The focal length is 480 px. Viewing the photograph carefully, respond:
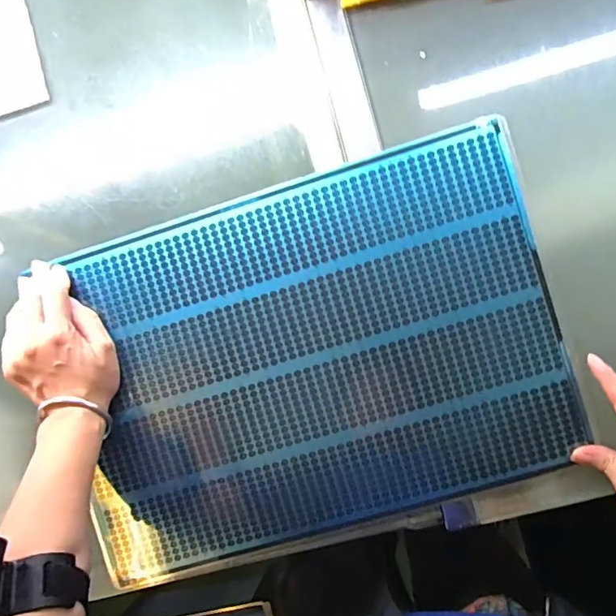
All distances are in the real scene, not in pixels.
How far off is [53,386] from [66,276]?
0.346 ft

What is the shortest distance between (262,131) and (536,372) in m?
0.329

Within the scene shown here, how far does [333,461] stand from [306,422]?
44mm

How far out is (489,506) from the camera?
0.410 m

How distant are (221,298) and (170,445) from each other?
0.149m

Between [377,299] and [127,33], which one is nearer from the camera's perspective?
[377,299]

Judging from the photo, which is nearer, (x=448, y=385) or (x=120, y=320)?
(x=448, y=385)

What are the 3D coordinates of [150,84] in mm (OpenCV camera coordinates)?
(-142, -202, 472)

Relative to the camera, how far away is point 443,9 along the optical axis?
0.442 meters

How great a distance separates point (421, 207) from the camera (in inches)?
16.92

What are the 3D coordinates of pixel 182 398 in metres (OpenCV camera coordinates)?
(-0.117, 0.088, 0.457)

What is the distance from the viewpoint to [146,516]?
1.505 ft

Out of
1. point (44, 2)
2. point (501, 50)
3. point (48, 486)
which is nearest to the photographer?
point (48, 486)

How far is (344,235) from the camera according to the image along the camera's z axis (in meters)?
0.439

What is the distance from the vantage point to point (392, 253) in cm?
43.0

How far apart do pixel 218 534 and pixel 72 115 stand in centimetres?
41.7

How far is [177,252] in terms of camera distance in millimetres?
463

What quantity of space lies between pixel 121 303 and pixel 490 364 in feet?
1.141

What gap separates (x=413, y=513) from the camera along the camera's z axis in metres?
0.418

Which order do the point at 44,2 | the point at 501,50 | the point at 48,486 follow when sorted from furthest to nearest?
the point at 44,2 → the point at 501,50 → the point at 48,486

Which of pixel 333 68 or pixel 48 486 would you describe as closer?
pixel 48 486

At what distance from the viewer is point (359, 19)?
449 millimetres

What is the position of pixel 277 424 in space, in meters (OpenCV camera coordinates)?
(-0.026, 0.110, 0.439)
